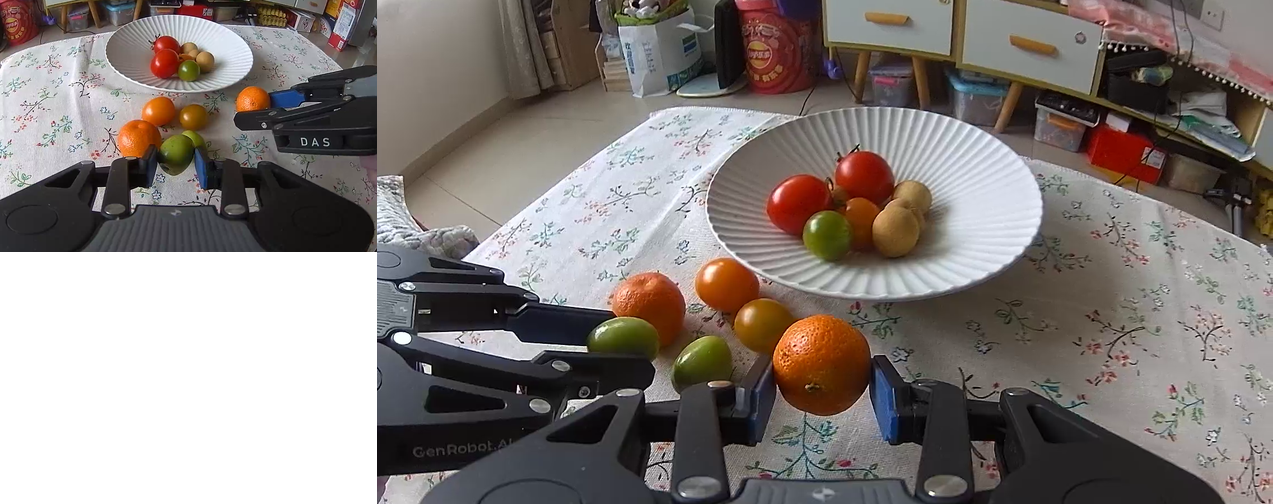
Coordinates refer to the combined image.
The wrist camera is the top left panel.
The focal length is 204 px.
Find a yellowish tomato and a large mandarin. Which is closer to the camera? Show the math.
Yellowish tomato: pixel (193, 117), depth ≈ 21.8 cm
Large mandarin: pixel (138, 138), depth ≈ 17.6 cm
Depths: 17.6 < 21.8
Closer to the camera: large mandarin
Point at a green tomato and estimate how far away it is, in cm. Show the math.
Pixel: (188, 70)
Opposite edges: (177, 70), (200, 70)
Size in pixels = 200 - 177 = 23 px
True size ≈ 2.8 cm
Distance = focal length × true size / size in pixels = 204 × 2.8 / 23 = 24.8 cm
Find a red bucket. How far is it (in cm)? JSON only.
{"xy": [18, 19], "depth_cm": 87.2}
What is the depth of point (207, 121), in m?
0.240
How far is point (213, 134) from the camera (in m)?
0.228
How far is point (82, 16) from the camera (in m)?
1.047
